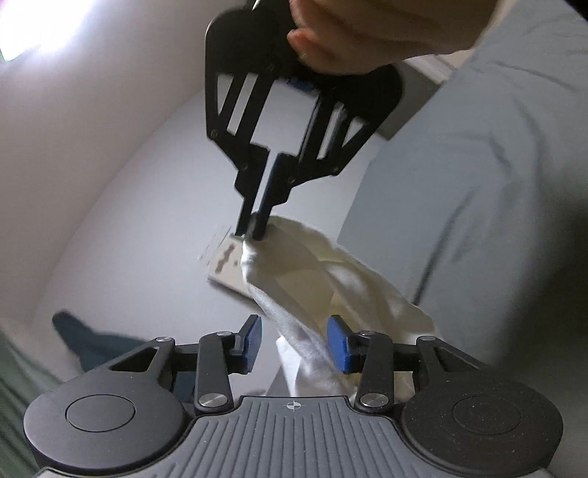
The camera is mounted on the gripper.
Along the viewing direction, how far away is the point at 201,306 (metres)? 1.70
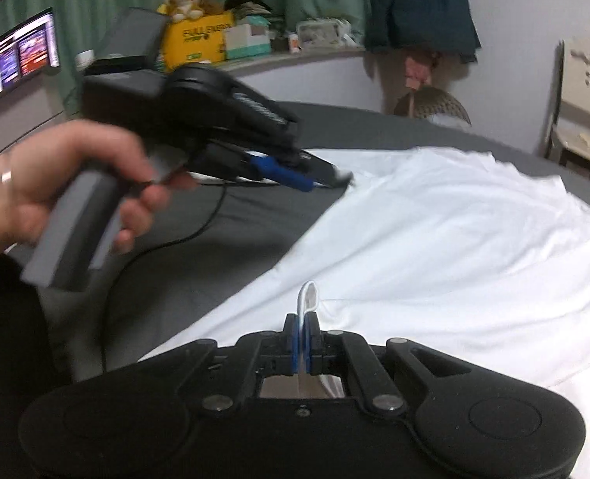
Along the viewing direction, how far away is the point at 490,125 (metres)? 1.33
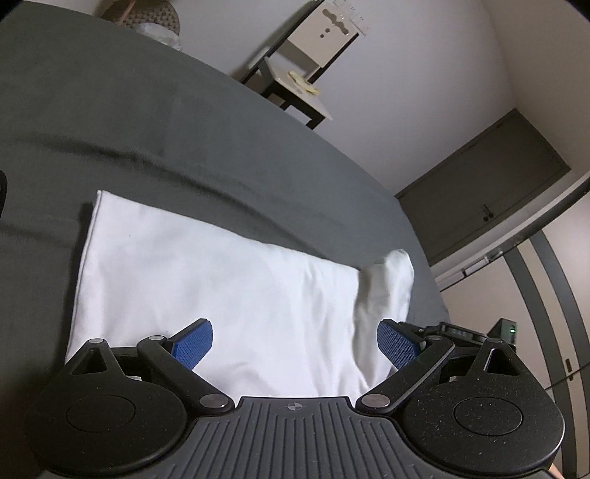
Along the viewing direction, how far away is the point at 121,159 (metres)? 0.21
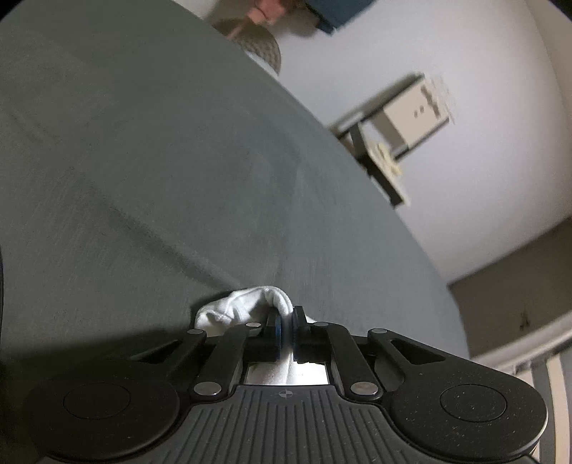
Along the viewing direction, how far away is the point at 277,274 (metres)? 0.19
